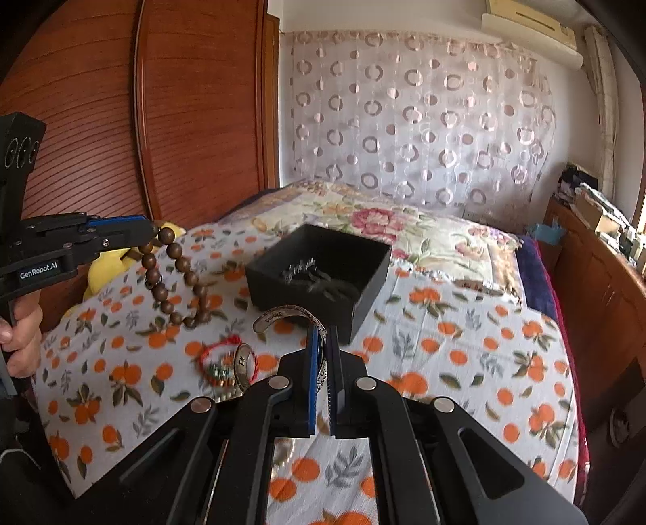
So how far away from us is the wooden wardrobe located at column 181, row 120 in this picture? Tell me briefly.

Somewhere near 743 millimeters.

Given the point at column 128, row 251 and the point at column 332, row 172, return the one closer to the camera. Answer in a sentence.

The point at column 128, row 251 is nearer the lens.

What's the distance to the point at column 364, row 156 from the camera position? Tell me briefly.

Close to 1931 millimeters.

What's the camera-distance offset of the point at column 334, row 66 beyond the point at column 512, row 271? Tell me briefly.

by 724 millimeters

Next, the distance between the wooden wardrobe located at column 181, row 120 and the point at column 334, row 66. Answer in a sentence.

It's about 1538 millimeters.

How far does the point at column 309, row 347 lie from the point of view of this shot? Tell me briefly.

102 millimeters from the camera.

How far is the point at column 420, row 278 from where the picture was taken? Answer in a sentence.

I'd estimate 333 millimeters.

